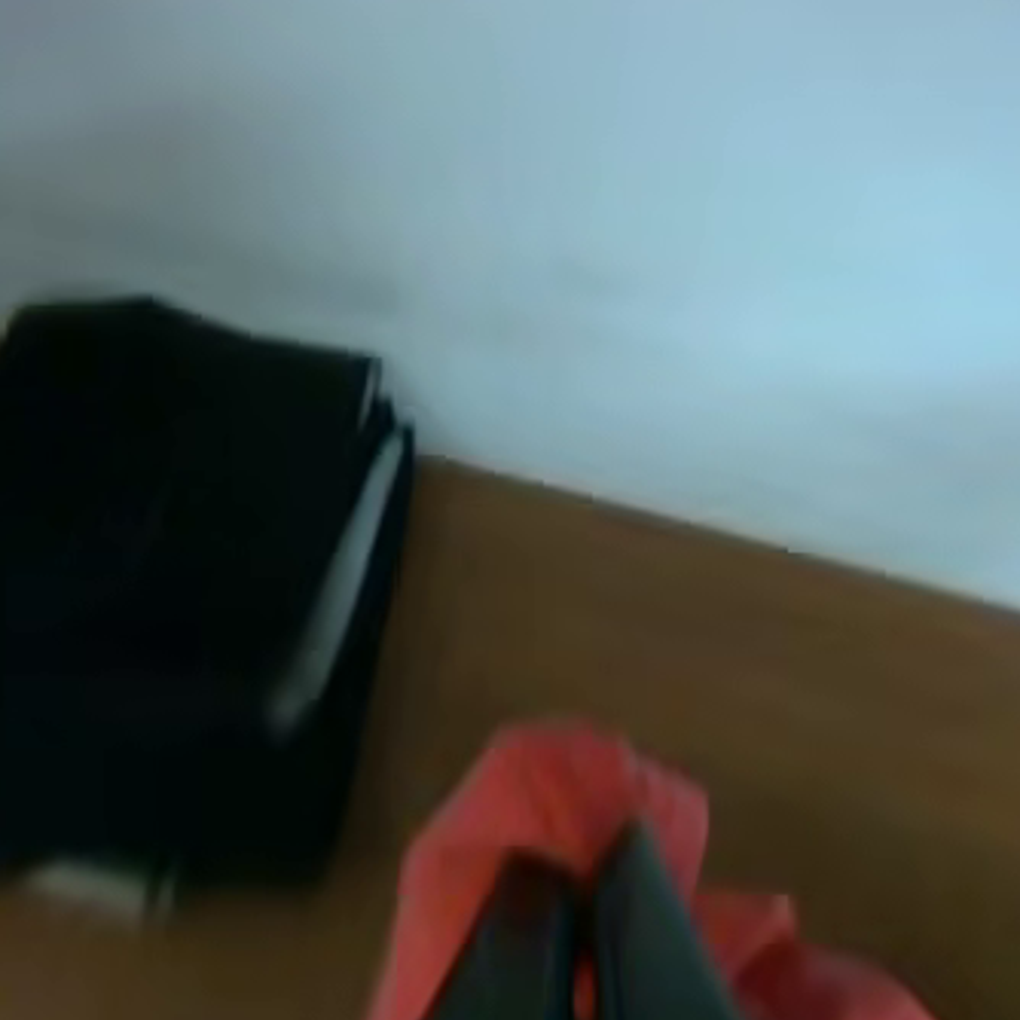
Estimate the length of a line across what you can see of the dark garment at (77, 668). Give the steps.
Actual size: about 30.5 cm
Endpoints: (27, 865), (171, 309)
Size in the image = sqrt((171 - 27)^2 + (865 - 309)^2) = 574 px
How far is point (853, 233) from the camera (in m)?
0.412
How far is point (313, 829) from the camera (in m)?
0.464
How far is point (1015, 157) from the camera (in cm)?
36.6
